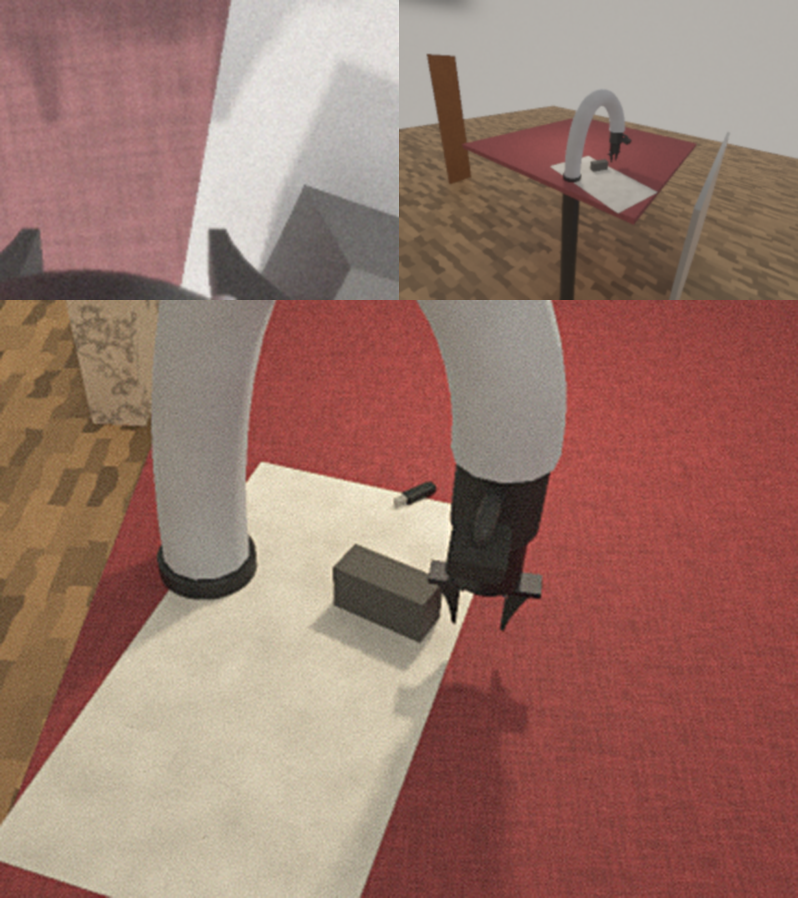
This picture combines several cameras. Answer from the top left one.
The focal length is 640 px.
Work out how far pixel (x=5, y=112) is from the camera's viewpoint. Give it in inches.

6.4

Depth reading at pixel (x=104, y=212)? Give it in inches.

6.8

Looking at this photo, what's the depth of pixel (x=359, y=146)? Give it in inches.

6.7

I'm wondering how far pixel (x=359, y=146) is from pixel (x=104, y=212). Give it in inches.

2.8

